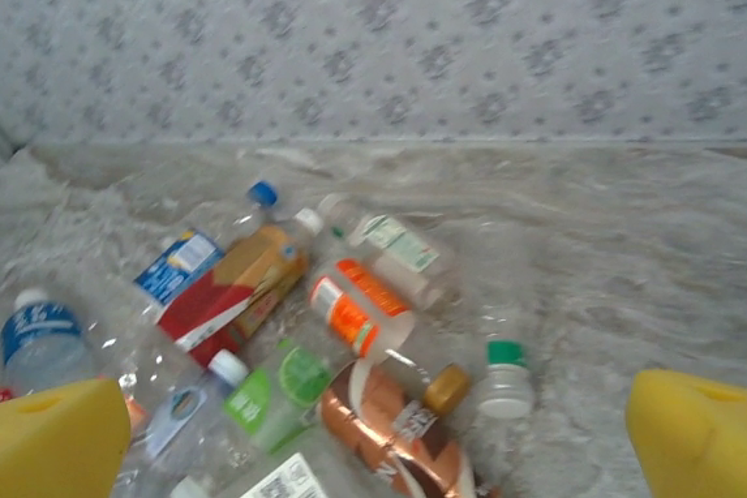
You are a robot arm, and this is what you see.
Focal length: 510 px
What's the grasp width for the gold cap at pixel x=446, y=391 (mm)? Probably around 37mm.
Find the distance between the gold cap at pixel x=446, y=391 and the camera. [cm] I'd estimate 37.8cm.
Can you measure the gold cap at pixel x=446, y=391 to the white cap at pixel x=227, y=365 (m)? Looks like 0.182m.
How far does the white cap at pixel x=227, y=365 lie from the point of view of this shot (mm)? About 425mm.
